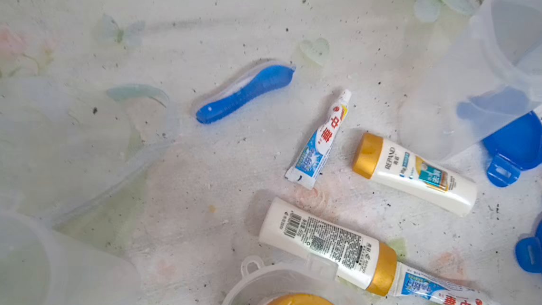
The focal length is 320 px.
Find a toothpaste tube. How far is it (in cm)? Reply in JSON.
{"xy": [306, 168], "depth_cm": 29.3}
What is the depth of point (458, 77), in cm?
23.9
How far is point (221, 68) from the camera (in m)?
0.32
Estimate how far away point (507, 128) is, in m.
0.35
